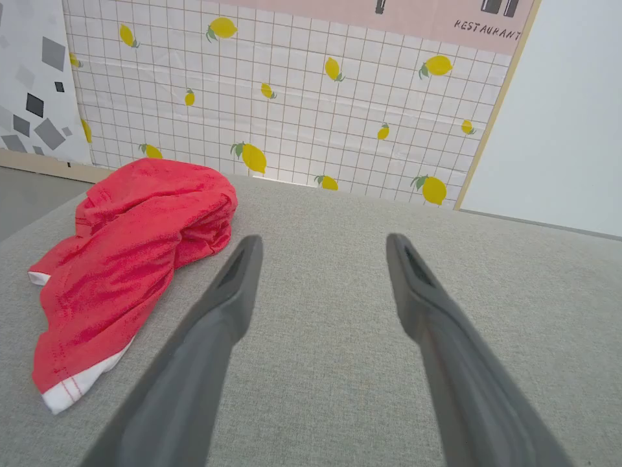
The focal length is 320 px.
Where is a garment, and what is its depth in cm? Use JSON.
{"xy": [124, 252], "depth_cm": 25.8}
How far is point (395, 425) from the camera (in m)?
0.214
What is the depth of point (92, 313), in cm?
23.9
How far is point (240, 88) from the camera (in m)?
0.952
